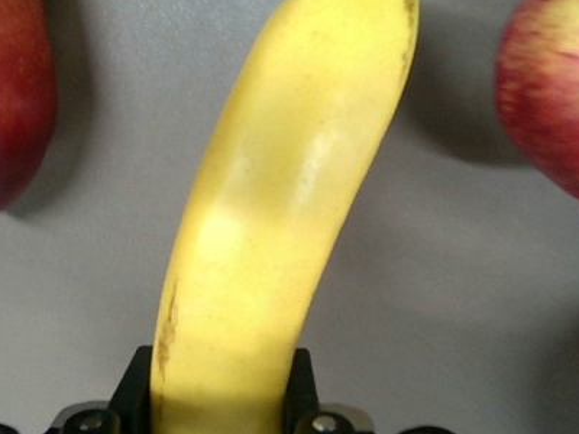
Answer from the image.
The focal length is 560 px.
Measured from the camera, pixel [45, 104] is 18.4 centimetres away.
The distance between the lens and pixel [411, 83] is 19.8 centimetres.
The camera is separated from pixel [120, 227] by 22.6 centimetres.
Judging by eye, pixel [364, 209] is 21.2 centimetres from the camera.
Along the camera's viewing axis, pixel [333, 259] is 21.8 centimetres out.
In this image, the depth of pixel [513, 214] is roughly 20.5 centimetres.
